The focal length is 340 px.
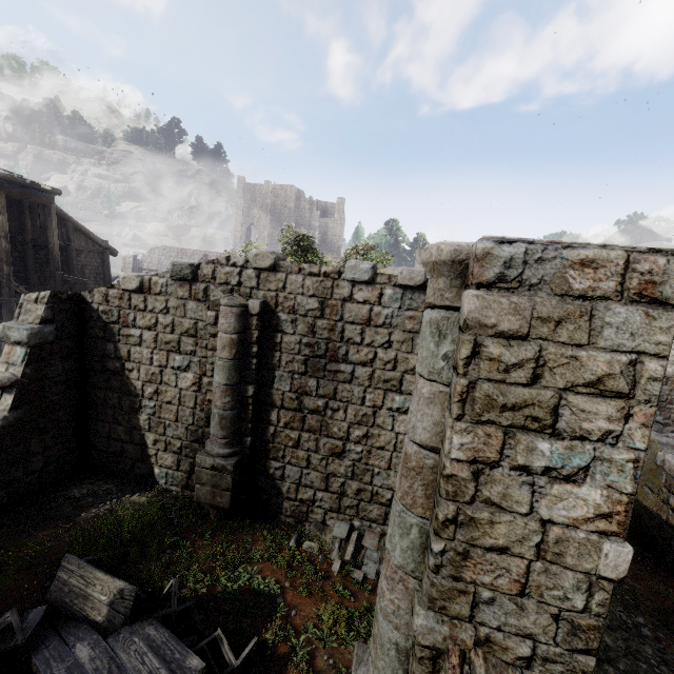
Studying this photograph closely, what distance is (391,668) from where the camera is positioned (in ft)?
10.8

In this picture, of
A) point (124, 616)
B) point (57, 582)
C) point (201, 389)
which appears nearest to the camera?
point (124, 616)

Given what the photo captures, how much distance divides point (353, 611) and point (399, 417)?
382cm

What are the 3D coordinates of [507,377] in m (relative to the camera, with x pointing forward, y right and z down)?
(2.43, 1.23, 0.29)

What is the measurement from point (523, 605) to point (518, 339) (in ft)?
6.83

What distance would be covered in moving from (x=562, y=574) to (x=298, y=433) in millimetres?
6466

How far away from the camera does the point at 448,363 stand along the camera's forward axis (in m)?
2.82

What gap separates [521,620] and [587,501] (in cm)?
111

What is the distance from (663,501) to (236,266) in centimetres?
1295

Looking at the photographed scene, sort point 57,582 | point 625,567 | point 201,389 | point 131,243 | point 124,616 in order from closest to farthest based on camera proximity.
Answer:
1. point 625,567
2. point 124,616
3. point 57,582
4. point 201,389
5. point 131,243

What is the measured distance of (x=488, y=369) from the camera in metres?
2.45

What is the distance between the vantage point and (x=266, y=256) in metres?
7.84

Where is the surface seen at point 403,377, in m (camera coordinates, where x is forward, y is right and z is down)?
(7.64, 1.52, 0.92)

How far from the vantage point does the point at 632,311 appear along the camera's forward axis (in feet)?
7.31

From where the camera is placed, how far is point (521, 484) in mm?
2508

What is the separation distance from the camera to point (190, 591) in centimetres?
652

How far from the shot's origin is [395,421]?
25.6ft

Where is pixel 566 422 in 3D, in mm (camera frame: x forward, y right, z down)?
(2395, 1628, 610)

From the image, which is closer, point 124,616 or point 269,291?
point 124,616

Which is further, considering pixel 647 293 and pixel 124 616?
pixel 124 616

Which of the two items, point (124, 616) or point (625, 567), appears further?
point (124, 616)

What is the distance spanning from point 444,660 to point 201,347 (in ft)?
25.1

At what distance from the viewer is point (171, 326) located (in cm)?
870
